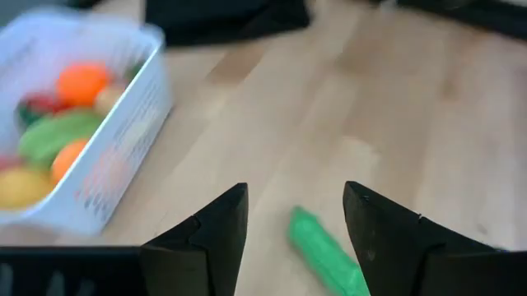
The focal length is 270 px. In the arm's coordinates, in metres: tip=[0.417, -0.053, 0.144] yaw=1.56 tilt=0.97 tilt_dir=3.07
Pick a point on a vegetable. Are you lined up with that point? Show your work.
Vegetable: at (327, 256)
Spot straight below the gripper: (263, 272)
Error right in the picture ≈ 0.049 m
Error up in the picture ≈ 0.007 m
Picture right, in the arm's axes = (cos(yaw), sin(yaw)) = (cos(1.56), sin(1.56)) = (0.011, 1.000)
Picture up, in the arm's axes = (-sin(yaw), cos(yaw)) = (-1.000, 0.011)
Move = error right × picture right + error up × picture up = 0.049 × (0.011, 1.000) + 0.007 × (-1.000, 0.011) = (-0.006, 0.049) m
Goal = tip + move = (0.417, -0.053) + (-0.006, 0.049) = (0.411, -0.004) m
Length of the move = √((-0.006)² + 0.049²) = 0.049 m
Lined up (within 0.02 m)? 0.049 ≥ 0.02, so no
